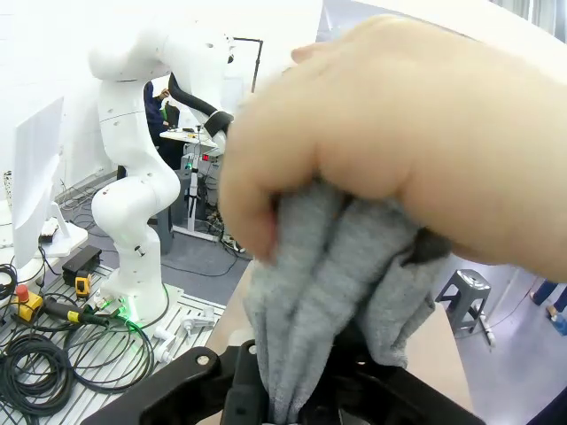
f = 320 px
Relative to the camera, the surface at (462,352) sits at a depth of 1.80m.
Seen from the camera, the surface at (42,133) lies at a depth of 0.70m.
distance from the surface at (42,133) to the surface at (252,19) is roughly 3.44m
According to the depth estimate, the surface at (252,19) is 3.34m from the camera.
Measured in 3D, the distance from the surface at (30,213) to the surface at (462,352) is 2.36m.
